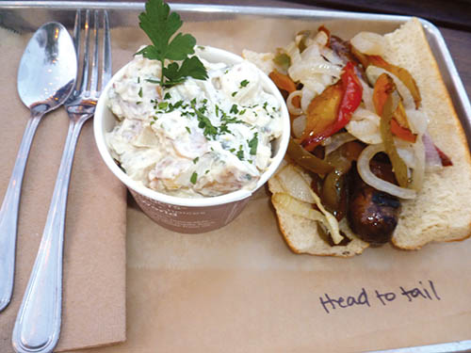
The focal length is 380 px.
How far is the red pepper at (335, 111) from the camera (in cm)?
22.1
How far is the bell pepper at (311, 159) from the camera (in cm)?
21.4
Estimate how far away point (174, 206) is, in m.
0.178
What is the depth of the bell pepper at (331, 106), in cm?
22.1
